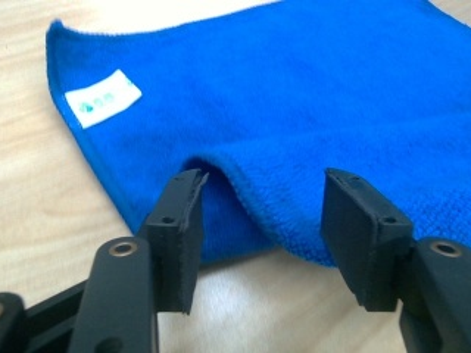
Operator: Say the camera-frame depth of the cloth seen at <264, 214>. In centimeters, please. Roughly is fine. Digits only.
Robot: 11
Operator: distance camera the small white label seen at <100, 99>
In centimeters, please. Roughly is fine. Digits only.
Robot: 17
